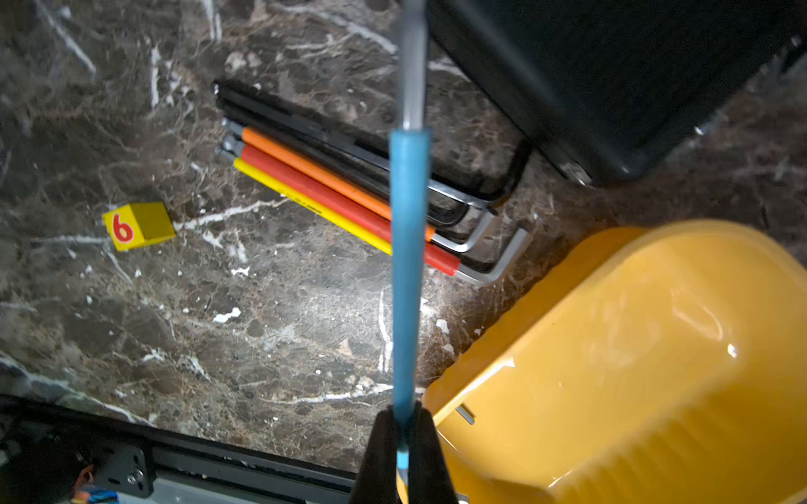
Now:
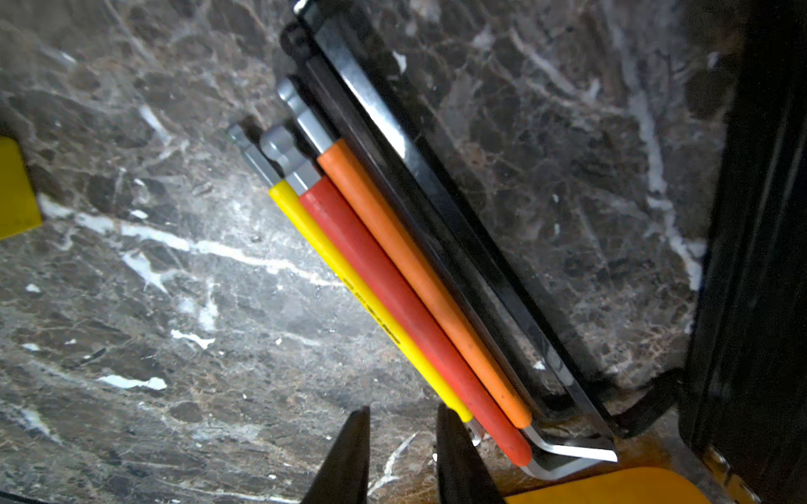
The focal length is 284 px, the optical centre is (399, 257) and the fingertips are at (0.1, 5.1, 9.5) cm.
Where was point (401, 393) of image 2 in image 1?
[353, 258]
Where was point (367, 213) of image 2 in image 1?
[271, 150]
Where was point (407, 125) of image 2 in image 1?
[271, 106]
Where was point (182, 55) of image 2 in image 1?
[196, 136]
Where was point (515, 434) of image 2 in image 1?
[431, 248]
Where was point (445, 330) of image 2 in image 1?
[336, 189]
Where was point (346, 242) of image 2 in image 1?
[269, 169]
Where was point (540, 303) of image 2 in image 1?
[384, 148]
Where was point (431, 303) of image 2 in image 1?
[320, 178]
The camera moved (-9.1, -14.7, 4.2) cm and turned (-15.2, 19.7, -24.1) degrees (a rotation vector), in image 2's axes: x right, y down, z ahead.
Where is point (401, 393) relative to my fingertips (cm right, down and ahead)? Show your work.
Match in image 1: (353, 258)
Lens distortion: small
With the camera's turn undone = (353, 258) rotated by (15.2, -19.7, 24.1) degrees = (262, 132)
Shift in y = 132 - 393 = -261 px
Pixels from centre = 132 - 257 = -125 px
Depth = (focal length * move down - pixels from centre * move ahead) / shift = (284 * (-14.7) - (-125) * 4.2) / (-261) = (-4174.8 - (-525)) / (-261) = -3649.8 / (-261) = 14.0 cm
Right of the camera: about 0.1 cm
Down from the camera: about 6.2 cm
From the fingertips = (right, down, depth) - fingertips = (0.1, 6.2, 14.0) - (0.1, 5.1, 9.5) = (0.0, 1.1, 4.5) cm
Would the fingertips close on that exact spot? no
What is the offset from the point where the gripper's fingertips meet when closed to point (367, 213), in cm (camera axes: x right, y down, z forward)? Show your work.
Match in image 1: (271, 150)
Lens distortion: small
With the camera's turn undone = (271, 150) rotated by (15.2, -19.7, 24.1) degrees = (192, -86)
Shift in y = -86 - 213 = -299 px
Pixels from centre = -86 - 257 = -343 px
Depth = (focal length * move down - pixels from centre * move ahead) / shift = (284 * (-14.7) - (-343) * 4.2) / (-299) = (-4174.8 - (-1440.6)) / (-299) = -2734.2 / (-299) = 9.1 cm
Right of the camera = (x - centre x) * depth / focal length = (367 - 399) * 9.1 / 284 = -1.0 cm
Down from the camera = (y - centre y) * depth / focal length = (213 - 257) * 9.1 / 284 = -1.4 cm
From the fingertips = (right, down, depth) - fingertips = (-1.0, -1.4, 9.1) - (0.1, 5.1, 9.5) = (-1.1, -6.5, -0.4) cm
Would the fingertips close on that exact spot? no
